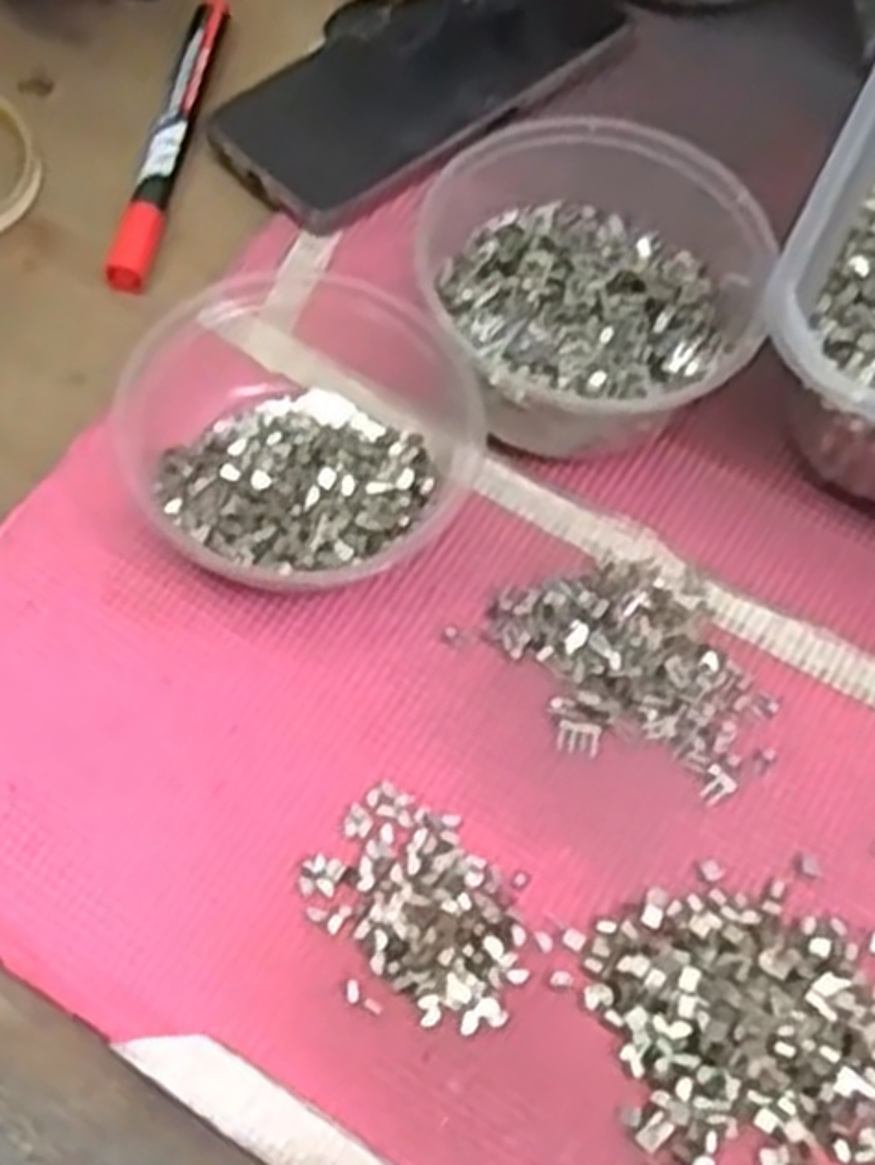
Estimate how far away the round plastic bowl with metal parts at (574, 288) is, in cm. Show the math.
Edges: (414, 255), (777, 255)
Physical span ≈ 12.3 cm
Span in the image = 777 - 414 = 363 px
Focal length ≈ 1410 px
Depth = focal length * physical span / span in the image = 1410 * 12.3 / 363 = 47.8 cm
